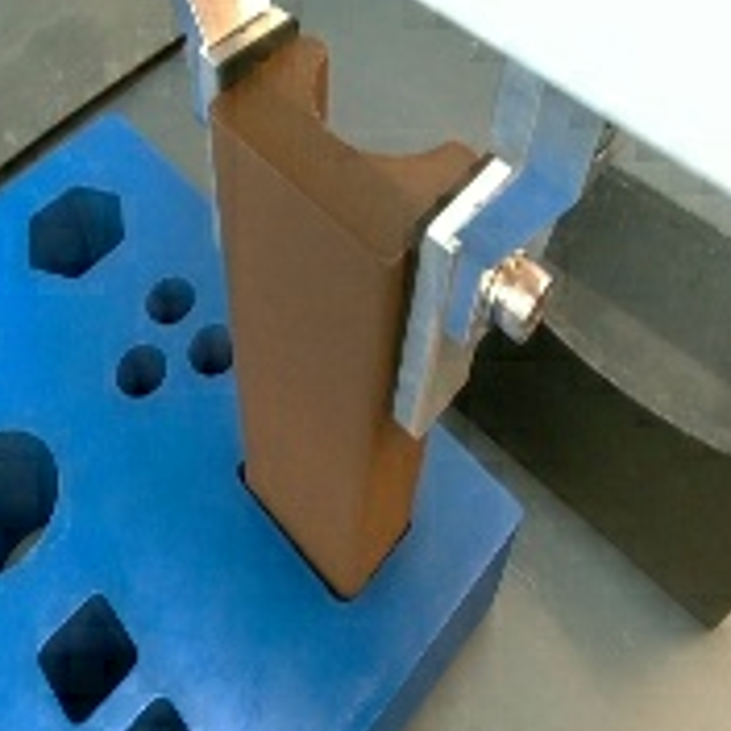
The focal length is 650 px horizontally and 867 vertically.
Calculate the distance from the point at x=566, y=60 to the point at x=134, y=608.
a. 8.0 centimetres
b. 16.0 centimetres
b.
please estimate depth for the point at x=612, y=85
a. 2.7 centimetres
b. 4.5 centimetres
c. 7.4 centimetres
c.
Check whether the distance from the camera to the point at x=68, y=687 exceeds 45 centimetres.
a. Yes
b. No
b.
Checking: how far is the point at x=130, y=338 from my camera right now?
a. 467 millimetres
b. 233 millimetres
b.
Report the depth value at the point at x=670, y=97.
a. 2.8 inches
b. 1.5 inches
a.
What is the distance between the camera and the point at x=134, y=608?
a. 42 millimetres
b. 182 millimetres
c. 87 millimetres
b.
